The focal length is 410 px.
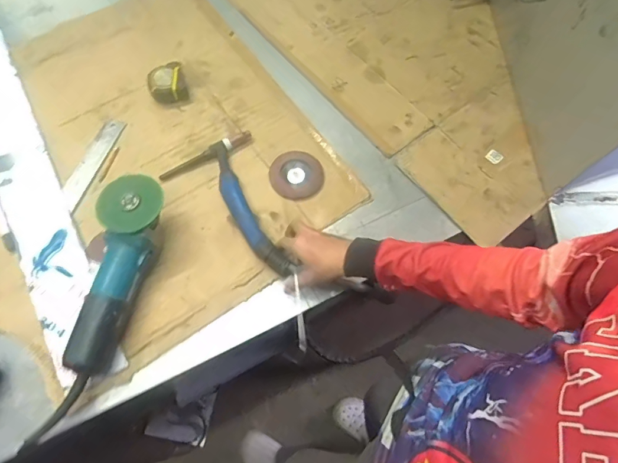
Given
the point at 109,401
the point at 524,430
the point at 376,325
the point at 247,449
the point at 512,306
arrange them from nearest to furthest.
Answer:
the point at 524,430, the point at 512,306, the point at 109,401, the point at 247,449, the point at 376,325

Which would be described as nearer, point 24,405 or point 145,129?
point 24,405

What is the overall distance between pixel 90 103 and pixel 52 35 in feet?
0.540

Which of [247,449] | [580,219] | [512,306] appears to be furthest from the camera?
[247,449]

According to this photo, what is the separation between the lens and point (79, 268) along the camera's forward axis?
2.131 ft

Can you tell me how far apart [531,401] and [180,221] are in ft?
1.917

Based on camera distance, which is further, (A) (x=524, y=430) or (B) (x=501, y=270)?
(B) (x=501, y=270)

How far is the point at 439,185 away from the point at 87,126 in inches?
25.90

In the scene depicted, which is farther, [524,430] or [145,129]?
[145,129]

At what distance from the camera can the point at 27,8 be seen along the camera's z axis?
0.864 metres

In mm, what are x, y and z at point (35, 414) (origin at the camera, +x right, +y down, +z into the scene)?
(-387, 259, 578)

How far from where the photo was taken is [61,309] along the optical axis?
62.8cm

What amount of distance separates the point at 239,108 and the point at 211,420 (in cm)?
99.1

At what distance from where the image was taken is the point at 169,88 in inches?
30.18

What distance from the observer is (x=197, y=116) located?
78.7cm

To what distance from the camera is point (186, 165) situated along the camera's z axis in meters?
0.753

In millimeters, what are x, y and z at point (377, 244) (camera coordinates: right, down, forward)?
(91, 17, 542)

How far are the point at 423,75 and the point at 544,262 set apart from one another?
555mm

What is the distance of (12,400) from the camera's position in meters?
0.589

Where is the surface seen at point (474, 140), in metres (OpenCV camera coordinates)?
(0.314, -0.172, 0.775)

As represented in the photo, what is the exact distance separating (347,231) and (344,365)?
811 millimetres

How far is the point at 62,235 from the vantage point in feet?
2.209

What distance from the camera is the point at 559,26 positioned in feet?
2.197
